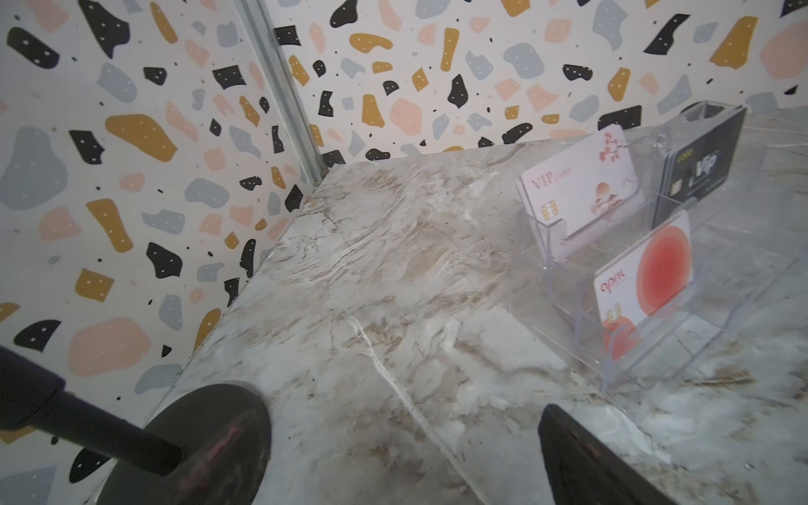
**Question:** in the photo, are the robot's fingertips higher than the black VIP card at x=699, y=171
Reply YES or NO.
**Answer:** NO

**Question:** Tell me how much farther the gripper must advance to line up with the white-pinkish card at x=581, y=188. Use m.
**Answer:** 0.120 m

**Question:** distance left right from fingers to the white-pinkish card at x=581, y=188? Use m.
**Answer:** right 0.117 m

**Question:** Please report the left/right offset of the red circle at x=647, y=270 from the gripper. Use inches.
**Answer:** right 5.7 in

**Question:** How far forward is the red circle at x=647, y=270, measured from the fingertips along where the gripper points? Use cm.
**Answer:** 8.5 cm

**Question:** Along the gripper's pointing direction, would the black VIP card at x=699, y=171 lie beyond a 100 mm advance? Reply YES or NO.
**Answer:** YES

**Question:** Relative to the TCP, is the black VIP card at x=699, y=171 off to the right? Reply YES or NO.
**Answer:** YES

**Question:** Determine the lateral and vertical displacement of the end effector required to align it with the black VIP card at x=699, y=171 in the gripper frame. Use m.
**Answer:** right 0.202 m, up 0.053 m

